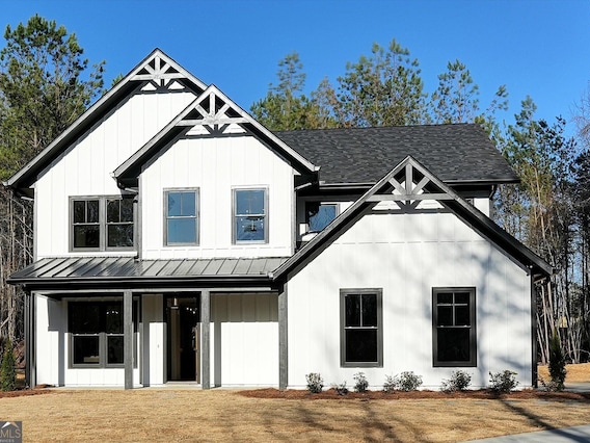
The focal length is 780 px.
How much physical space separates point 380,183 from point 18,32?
786 inches

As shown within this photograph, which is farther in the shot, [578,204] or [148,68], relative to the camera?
[578,204]

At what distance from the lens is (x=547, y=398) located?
16167 mm

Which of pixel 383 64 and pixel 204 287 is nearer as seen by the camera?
pixel 204 287

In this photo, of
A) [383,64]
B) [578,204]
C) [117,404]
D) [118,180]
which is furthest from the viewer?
[383,64]

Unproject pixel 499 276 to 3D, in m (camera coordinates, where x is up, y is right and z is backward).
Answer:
(-1.25, 4.67, -17.98)

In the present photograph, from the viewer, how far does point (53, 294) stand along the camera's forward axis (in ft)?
64.6

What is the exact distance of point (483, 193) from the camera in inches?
819

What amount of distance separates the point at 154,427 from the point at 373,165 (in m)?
10.9

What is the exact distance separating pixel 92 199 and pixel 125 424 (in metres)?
9.04

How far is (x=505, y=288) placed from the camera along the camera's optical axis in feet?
58.9

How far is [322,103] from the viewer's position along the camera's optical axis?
45889mm

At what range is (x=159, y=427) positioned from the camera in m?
12.9

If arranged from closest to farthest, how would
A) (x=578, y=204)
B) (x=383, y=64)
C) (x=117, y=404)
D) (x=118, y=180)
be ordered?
(x=117, y=404) → (x=118, y=180) → (x=578, y=204) → (x=383, y=64)

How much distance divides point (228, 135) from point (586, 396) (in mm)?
10308

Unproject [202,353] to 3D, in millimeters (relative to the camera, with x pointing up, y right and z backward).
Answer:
(-3125, -2211, -18624)

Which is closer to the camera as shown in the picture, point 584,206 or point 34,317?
point 34,317

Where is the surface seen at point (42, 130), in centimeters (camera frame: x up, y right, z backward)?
(374, -1040, -3214)

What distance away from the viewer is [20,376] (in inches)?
974

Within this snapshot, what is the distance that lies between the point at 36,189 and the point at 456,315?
1146 centimetres

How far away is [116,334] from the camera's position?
20323 millimetres

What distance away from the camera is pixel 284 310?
59.9 feet

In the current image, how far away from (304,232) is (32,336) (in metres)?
7.58
